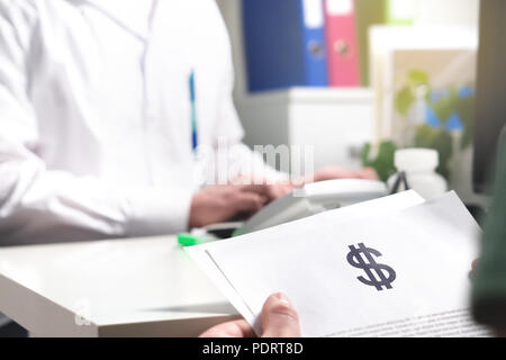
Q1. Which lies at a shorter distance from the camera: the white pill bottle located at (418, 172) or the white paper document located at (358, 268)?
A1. white paper document

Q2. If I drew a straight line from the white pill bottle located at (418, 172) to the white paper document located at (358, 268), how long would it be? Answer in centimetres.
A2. 34.6

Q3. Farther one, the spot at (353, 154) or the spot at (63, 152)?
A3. spot at (353, 154)

